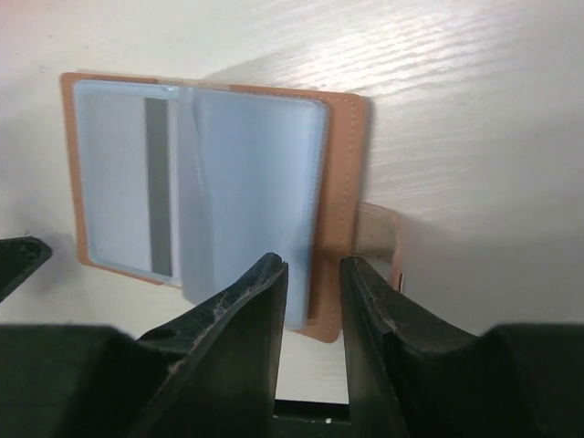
how far the surface at (89, 232) from the surface at (143, 119)
A rough figure will do.
79 mm.
camera to the surface at (89, 232) longer than camera to the surface at (143, 119)?
Yes.
At what distance from the camera does the surface at (131, 186) appear? A rough figure will do.
206 mm.
Check which of the surface at (359, 37) and the surface at (126, 36) is farther from the camera.
The surface at (126, 36).
Give me the range from the camera to the surface at (427, 129). A rough figure will do.
141 mm.
How far into the scene is the surface at (399, 57), counting from the camera? A rough figure will do.
140 mm.
need distance the surface at (399, 57) to the surface at (427, 129)
A rough figure will do.
28 mm.
Now find how far the surface at (131, 186) is from the surface at (359, 37). A rough figure will do.
133 mm.
